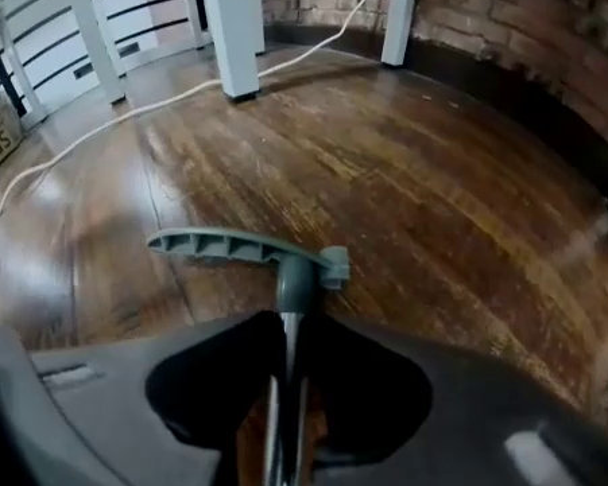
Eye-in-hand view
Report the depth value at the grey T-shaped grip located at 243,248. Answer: around 12.1 centimetres
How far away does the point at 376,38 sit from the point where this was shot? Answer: around 44.1 centimetres
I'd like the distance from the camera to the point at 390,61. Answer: around 43.2 centimetres
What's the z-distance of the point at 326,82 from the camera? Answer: around 34.1 centimetres
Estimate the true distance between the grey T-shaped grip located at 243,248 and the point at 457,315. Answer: around 15.2 centimetres
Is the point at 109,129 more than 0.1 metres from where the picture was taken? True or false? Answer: true
